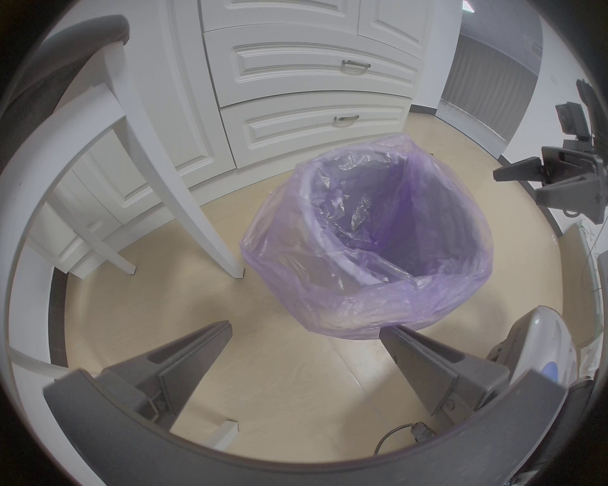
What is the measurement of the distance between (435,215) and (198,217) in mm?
320

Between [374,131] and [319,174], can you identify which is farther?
[374,131]

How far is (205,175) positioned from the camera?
405 mm

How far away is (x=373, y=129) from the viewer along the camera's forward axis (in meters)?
0.57

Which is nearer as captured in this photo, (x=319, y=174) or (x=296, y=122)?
(x=319, y=174)

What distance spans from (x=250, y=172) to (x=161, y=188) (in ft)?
1.29

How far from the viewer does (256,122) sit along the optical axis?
0.36 metres

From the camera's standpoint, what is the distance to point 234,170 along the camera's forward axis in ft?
1.48

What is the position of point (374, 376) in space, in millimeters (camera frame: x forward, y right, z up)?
(250, 140, -259)

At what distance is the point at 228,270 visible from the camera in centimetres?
32.1

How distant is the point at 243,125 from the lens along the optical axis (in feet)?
1.16

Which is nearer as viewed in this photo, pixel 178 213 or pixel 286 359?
pixel 178 213

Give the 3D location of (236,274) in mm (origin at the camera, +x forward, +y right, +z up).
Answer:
(339, -146, -66)

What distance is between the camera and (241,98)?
293 mm

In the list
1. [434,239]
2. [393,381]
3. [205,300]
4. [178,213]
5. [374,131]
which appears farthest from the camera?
[374,131]

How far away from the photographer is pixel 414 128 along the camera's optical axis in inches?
36.97

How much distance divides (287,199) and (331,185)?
0.08 m

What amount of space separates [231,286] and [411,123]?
1652 millimetres

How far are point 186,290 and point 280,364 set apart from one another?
0.28m

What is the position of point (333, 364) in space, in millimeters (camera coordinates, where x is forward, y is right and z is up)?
(268, 59, -230)

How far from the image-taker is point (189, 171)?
1.201 feet

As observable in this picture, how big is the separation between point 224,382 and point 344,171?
42.9cm

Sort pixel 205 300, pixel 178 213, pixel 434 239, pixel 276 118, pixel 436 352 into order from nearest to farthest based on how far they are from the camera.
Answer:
pixel 436 352, pixel 178 213, pixel 434 239, pixel 205 300, pixel 276 118
